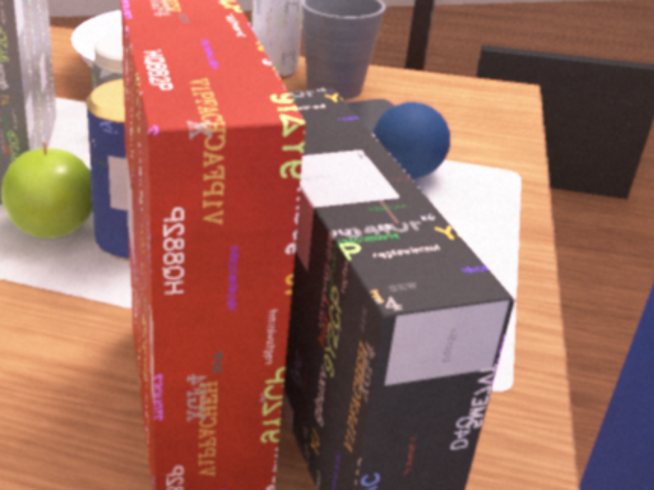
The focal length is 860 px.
(1) Which has the larger depth value, the spot at pixel (144, 474) or the ball at (415, 137)?
Solution: The ball at (415, 137)
(2) I'd like the distance from the camera to the spot at pixel (439, 173).
Solution: 0.780 m
(3) Ranking the spot at pixel (606, 252) and the box at (384, 339) by distance from the camera, which comes out farther?
Solution: The spot at pixel (606, 252)
(4) How far back from the lens is the spot at pixel (351, 369)?
Solution: 0.397 m
(5) What's the range from the camera to the spot at pixel (577, 317)?
Solution: 2.091 m
(6) Calculate the distance from the box at (384, 339) to the ball at (415, 137).
Solution: 0.386 m
(7) Give the depth of the spot at pixel (18, 17) relative to the camera.
Solution: 0.602 m
